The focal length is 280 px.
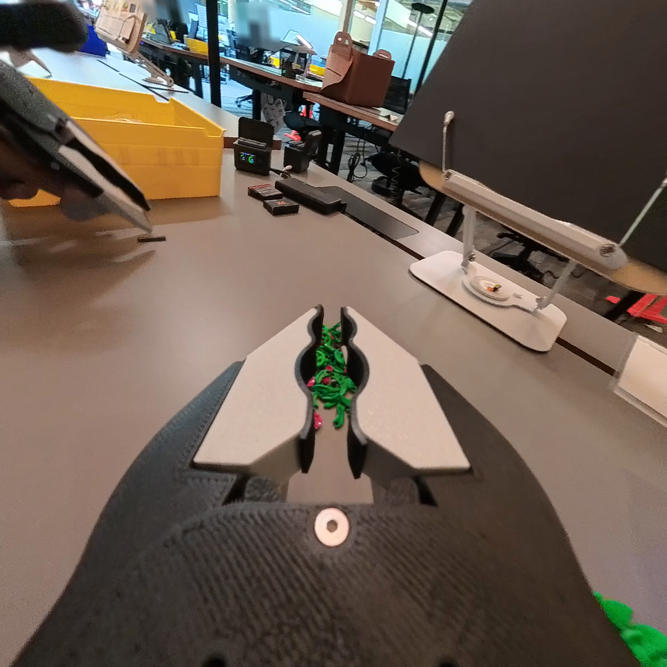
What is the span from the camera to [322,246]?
44.8cm

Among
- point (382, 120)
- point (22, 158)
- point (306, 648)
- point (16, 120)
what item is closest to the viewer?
point (306, 648)

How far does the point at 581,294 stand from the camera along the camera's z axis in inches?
90.56

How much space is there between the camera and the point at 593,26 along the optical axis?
279 millimetres

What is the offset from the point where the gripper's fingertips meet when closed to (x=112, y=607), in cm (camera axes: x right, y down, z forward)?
(-3.2, 5.5, -11.2)

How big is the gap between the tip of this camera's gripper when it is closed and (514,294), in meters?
0.414

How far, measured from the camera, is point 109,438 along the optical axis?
0.188m

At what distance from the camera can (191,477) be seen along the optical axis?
0.061m

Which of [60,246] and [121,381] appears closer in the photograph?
[121,381]

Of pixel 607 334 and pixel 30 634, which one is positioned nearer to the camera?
pixel 30 634

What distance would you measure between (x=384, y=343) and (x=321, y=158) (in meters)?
2.878

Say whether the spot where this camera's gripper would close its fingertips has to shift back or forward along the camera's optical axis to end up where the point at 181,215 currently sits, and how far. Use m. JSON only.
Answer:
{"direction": "forward", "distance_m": 0.270}

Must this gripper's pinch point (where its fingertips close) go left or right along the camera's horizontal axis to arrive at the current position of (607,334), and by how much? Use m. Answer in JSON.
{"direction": "right", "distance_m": 0.426}

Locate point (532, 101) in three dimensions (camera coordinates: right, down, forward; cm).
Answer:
(22.1, -25.7, 31.0)

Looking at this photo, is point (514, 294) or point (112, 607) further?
point (514, 294)

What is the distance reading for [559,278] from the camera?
34.9 centimetres

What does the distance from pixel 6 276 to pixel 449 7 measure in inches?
287.82

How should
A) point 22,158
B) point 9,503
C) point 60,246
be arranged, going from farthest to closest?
point 60,246, point 22,158, point 9,503

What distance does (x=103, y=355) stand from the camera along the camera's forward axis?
23.1cm

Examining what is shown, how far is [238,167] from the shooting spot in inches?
24.19

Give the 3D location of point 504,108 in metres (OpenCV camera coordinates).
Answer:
(0.201, -0.263, 0.328)

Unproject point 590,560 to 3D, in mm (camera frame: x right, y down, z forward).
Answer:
(180, 159, 196)

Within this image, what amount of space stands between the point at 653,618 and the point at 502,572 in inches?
10.44

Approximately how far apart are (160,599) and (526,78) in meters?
0.489

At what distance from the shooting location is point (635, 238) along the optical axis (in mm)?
255

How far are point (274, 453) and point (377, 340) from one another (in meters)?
0.056

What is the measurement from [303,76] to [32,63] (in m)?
2.229
